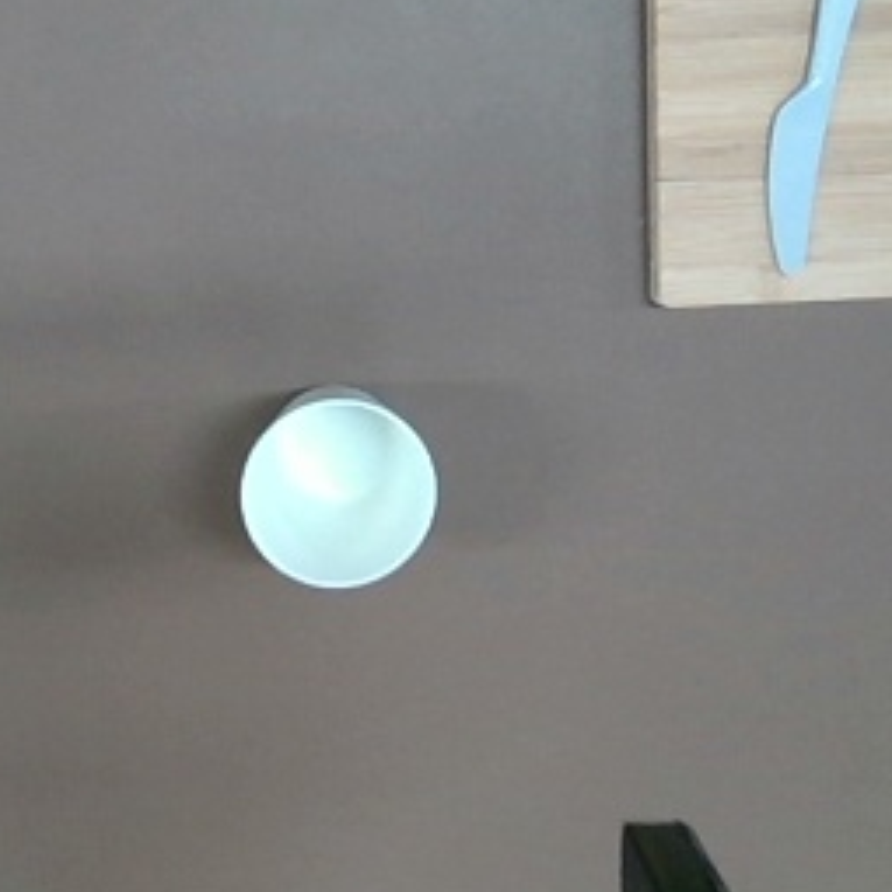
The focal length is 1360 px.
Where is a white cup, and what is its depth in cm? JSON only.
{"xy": [341, 480], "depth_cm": 59.1}
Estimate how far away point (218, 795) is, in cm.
63.9
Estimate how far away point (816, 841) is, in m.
0.645
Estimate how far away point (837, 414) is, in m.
0.611
